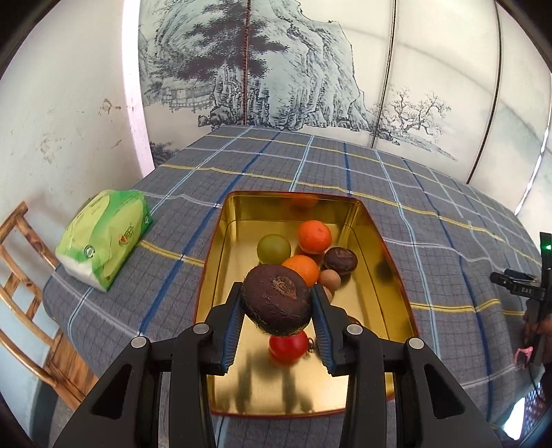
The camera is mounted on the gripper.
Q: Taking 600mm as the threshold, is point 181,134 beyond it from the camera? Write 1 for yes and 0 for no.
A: 1
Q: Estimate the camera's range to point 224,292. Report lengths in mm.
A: roughly 211mm
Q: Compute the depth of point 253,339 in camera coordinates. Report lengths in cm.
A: roughly 18cm
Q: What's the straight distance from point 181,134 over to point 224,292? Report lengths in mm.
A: roughly 837mm
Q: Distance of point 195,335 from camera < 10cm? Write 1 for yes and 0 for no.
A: 1
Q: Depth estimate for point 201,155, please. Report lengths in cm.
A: roughly 46cm
